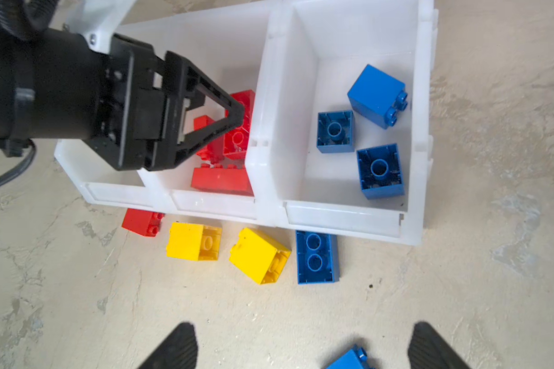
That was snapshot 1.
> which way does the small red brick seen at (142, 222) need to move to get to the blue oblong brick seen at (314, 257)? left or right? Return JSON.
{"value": "right"}
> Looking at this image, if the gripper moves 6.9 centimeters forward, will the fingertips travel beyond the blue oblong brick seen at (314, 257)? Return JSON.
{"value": false}
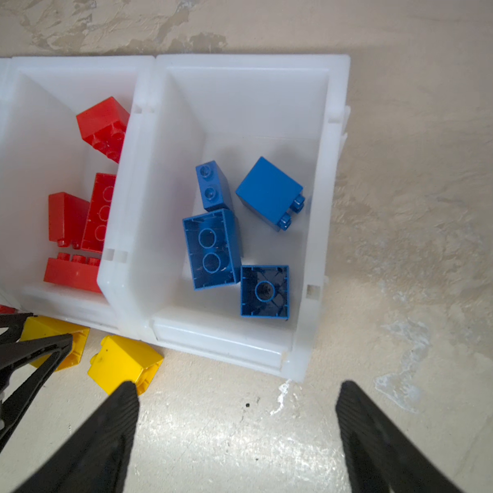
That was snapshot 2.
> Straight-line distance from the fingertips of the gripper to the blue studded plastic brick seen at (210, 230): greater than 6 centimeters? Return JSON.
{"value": true}
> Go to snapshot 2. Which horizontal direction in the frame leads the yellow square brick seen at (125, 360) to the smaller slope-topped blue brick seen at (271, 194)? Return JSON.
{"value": "right"}
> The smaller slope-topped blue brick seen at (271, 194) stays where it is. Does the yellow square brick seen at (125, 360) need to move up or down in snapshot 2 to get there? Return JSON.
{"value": "up"}
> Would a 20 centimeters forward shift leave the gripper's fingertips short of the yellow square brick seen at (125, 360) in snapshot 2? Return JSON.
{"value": false}
